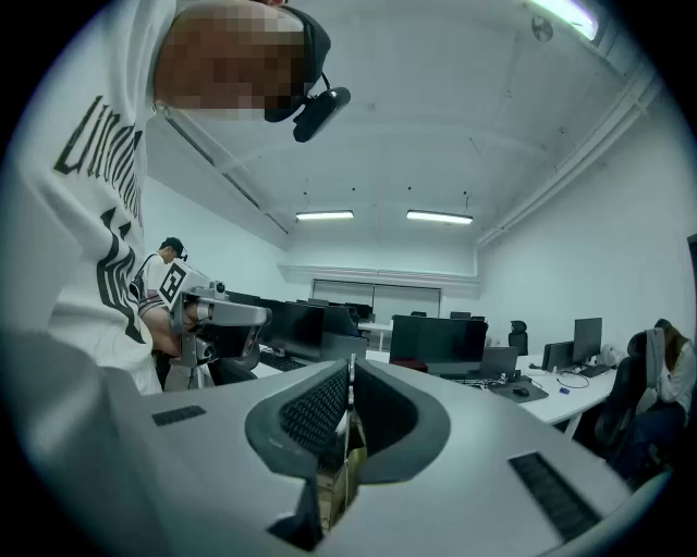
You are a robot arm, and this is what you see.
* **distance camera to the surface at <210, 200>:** 2.34 m
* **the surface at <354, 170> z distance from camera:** 2.60 m
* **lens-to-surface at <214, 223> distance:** 2.47 m
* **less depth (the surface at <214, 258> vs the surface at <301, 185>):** the surface at <214, 258>
